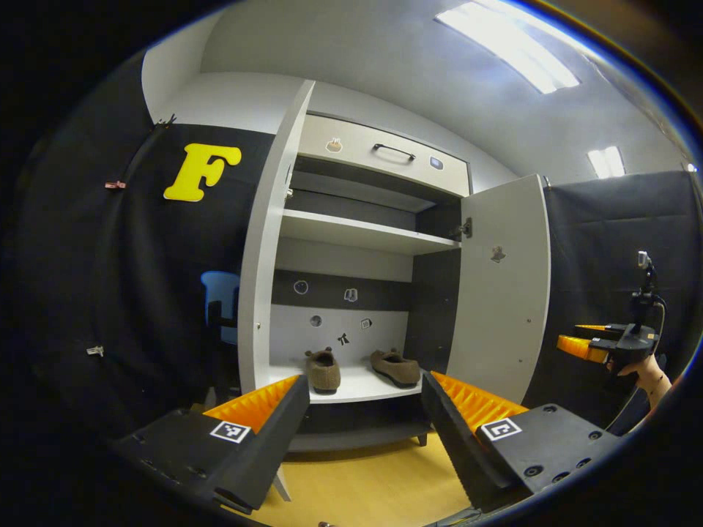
| measured depth of the spot at pixel (471, 122) | 1.667 m |
| the spot at pixel (444, 404) observed depth | 0.093 m |
| 3D dist the spot at pixel (335, 150) to the spot at pixel (359, 381) | 0.674 m |
